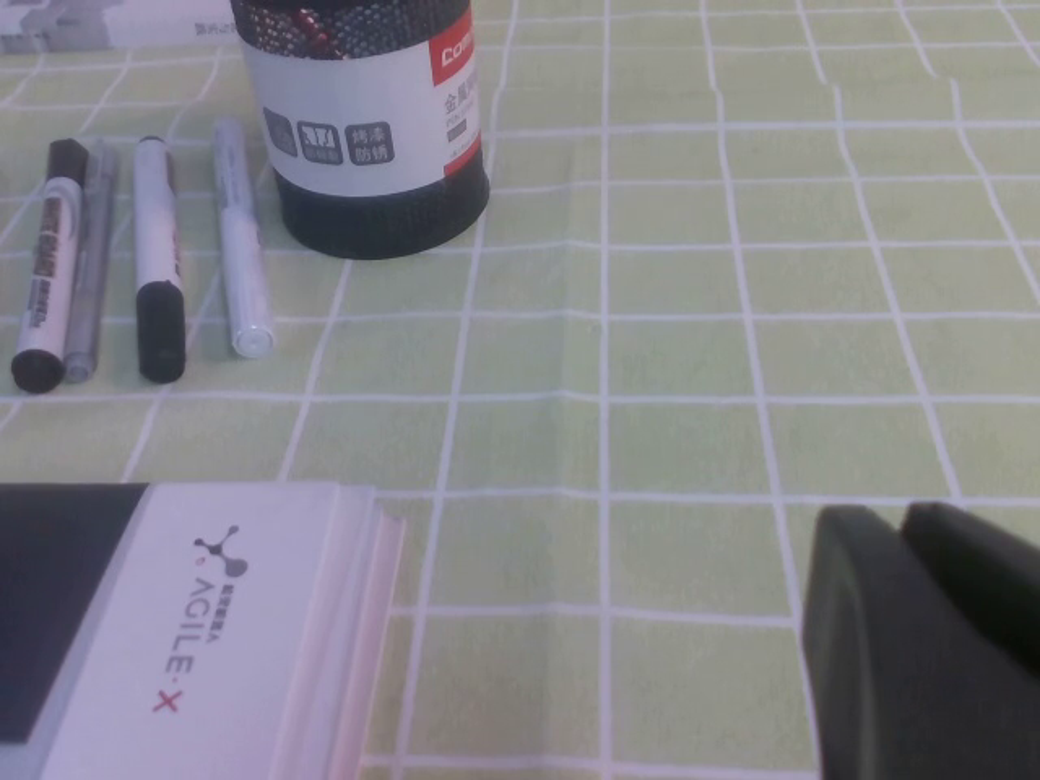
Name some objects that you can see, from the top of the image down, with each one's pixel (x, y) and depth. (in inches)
black mesh pen holder: [369, 109]; 12.8 in
white marker: [246, 285]; 13.5 in
white marker: [160, 298]; 13.2 in
gray pen: [82, 343]; 13.0 in
white marker: [38, 366]; 12.6 in
white box: [229, 631]; 9.4 in

